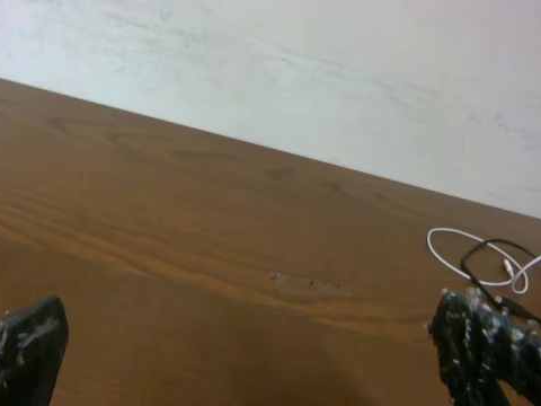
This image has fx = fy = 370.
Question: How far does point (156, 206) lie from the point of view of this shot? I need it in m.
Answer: Looks like 0.404 m.

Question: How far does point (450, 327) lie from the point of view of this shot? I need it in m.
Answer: Looks like 0.092 m.

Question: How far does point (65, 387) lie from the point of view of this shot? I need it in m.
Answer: Looks like 0.222 m.

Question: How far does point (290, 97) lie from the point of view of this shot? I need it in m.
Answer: Looks like 0.579 m.

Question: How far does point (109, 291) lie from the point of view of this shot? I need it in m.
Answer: Looks like 0.292 m.

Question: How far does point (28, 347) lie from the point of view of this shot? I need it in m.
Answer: Looks like 0.074 m.

